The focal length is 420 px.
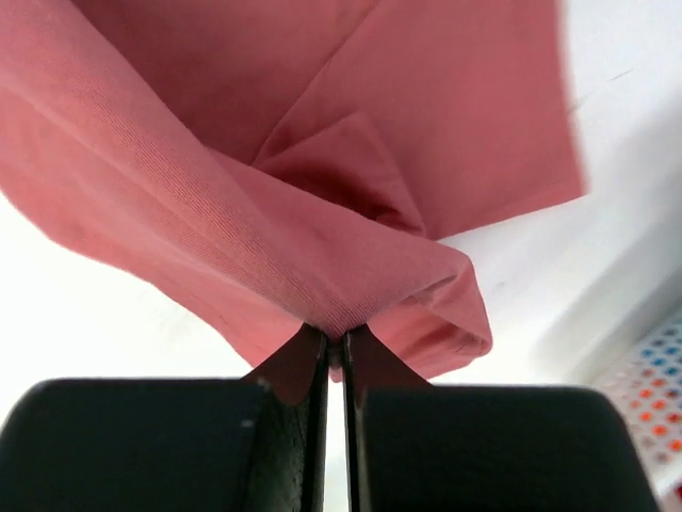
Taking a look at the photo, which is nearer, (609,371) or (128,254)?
(128,254)

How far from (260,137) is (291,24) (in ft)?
0.194

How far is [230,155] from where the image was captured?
0.748ft

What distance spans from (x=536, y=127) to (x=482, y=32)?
0.064 meters

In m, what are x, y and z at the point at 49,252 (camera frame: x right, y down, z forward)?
(-0.187, -0.002, 0.263)

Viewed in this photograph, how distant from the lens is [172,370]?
0.974 feet

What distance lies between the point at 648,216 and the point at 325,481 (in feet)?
0.948

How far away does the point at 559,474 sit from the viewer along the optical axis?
29mm

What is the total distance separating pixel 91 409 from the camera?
0.105 ft

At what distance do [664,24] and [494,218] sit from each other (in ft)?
0.458

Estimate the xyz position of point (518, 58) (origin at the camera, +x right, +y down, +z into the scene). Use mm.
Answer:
(99, -111, 233)

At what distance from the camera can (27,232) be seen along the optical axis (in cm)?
25.8

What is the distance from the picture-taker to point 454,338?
0.837ft

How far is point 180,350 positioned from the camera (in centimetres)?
29.2

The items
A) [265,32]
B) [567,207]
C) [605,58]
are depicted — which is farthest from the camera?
[567,207]

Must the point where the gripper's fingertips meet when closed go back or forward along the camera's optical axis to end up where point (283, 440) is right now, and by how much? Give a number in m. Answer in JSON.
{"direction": "back", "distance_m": 0.103}

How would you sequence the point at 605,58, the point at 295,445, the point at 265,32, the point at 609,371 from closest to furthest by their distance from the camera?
the point at 295,445, the point at 265,32, the point at 605,58, the point at 609,371

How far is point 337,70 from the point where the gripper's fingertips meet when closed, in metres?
0.137

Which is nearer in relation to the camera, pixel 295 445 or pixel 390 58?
pixel 295 445

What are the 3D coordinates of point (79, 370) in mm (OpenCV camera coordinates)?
(-187, 82, 294)

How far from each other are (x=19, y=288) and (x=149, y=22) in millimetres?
191

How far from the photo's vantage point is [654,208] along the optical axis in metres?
0.269

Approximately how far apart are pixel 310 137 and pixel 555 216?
165 millimetres

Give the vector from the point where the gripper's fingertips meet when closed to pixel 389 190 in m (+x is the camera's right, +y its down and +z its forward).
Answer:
(0.030, -0.055, 0.090)

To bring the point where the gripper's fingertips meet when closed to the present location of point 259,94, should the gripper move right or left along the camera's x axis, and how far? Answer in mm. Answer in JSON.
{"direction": "left", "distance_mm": 42}

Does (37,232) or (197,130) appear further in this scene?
(37,232)

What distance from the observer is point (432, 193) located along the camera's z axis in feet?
0.826
